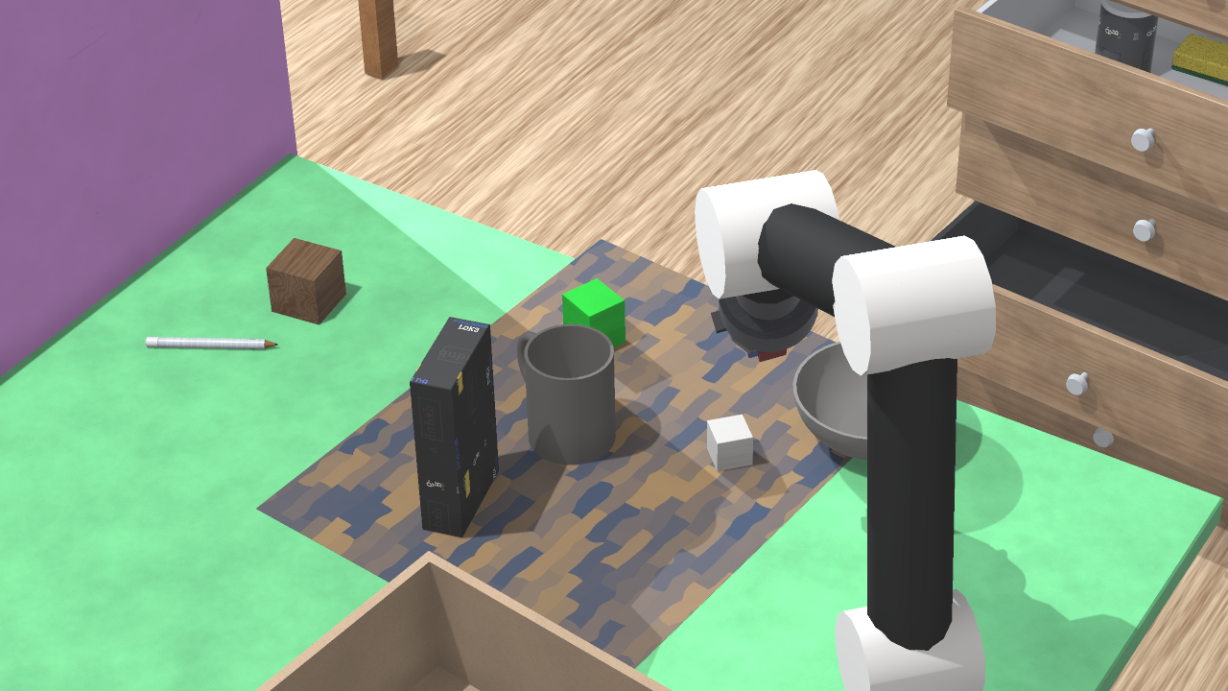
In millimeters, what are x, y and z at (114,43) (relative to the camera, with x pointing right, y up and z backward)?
(-467, 282, -2308)

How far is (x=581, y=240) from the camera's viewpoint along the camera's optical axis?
148.72 inches

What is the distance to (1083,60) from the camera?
9.803 feet

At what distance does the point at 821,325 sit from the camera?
141.84 inches

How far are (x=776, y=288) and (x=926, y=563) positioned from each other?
223 mm

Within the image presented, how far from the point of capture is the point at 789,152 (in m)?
3.956

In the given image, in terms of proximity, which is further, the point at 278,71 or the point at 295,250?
the point at 278,71

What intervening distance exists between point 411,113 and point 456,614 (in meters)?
2.193

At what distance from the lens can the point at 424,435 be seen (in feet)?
6.820

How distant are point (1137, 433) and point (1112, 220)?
273 mm

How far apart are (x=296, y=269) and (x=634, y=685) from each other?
2.261 feet

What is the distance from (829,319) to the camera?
11.860 ft

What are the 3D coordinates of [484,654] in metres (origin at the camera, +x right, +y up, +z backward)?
(-0.103, -0.245, -1.963)

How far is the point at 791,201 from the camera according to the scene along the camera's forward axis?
5.658 feet

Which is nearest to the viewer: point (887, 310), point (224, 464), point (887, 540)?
point (887, 310)

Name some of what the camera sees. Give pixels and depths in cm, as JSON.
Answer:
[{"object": "box", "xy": [455, 426], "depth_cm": 206.4}, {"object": "cube", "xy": [729, 442], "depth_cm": 218.6}]

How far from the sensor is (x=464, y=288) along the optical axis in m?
2.422

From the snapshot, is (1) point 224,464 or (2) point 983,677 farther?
(1) point 224,464
